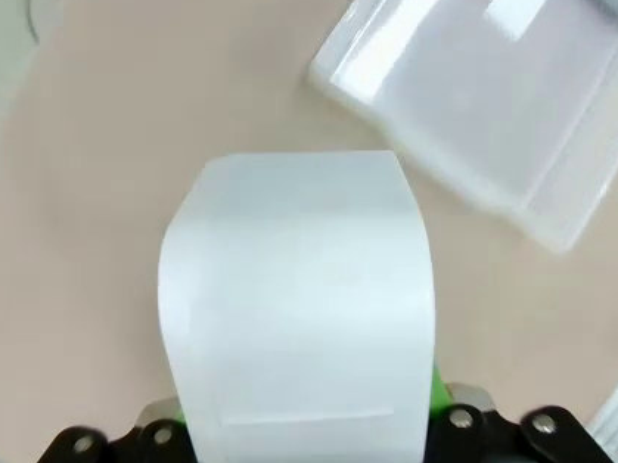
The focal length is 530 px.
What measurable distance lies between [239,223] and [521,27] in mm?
377

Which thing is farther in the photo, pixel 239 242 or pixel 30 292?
pixel 30 292

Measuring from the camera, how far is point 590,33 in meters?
0.381

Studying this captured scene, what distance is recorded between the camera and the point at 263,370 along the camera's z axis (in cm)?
9.0

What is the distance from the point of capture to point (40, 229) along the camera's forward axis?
1.338ft

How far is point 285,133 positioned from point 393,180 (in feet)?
0.980

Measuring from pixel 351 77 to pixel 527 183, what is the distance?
16.6 centimetres

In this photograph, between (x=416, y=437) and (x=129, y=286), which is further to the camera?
(x=129, y=286)

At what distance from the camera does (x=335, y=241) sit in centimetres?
9.0

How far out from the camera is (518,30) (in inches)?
15.00

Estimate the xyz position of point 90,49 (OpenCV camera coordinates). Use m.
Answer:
(-0.171, -0.143, 0.378)

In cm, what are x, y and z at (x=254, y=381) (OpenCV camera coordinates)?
(-0.9, 2.6, 9.1)

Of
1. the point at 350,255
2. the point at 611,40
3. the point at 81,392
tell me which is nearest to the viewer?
the point at 350,255

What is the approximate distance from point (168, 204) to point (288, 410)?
13.14 inches

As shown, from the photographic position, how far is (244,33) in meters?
0.379

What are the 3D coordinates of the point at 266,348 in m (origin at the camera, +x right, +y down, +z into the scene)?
(-0.007, 0.020, 0.088)

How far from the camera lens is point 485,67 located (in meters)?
0.387

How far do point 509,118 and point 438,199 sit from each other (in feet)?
0.285

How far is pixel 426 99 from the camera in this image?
1.286 feet

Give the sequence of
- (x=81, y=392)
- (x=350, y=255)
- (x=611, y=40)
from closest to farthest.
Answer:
1. (x=350, y=255)
2. (x=611, y=40)
3. (x=81, y=392)

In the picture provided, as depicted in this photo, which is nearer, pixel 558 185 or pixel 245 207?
pixel 245 207

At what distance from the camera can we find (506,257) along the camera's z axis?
16.55 inches
